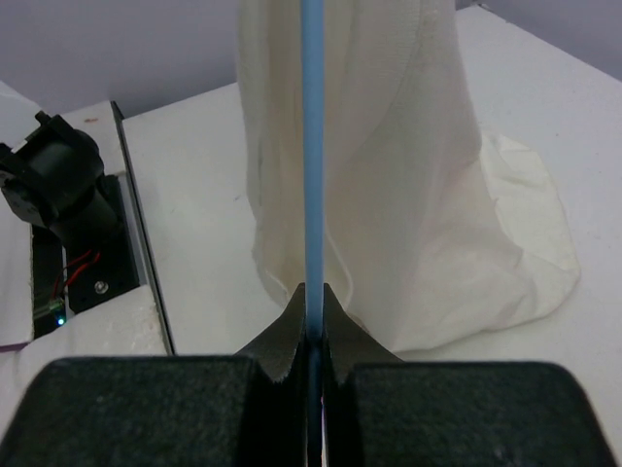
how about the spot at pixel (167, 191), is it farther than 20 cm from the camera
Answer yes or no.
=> yes
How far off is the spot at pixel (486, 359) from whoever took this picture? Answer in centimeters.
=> approximately 33.9 cm
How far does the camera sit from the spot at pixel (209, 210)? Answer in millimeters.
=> approximately 478 mm
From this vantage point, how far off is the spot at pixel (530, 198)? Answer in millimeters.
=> approximately 444 mm
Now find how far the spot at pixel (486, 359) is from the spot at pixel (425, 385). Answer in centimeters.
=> approximately 35.0 cm
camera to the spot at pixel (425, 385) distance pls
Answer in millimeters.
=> approximately 33 mm
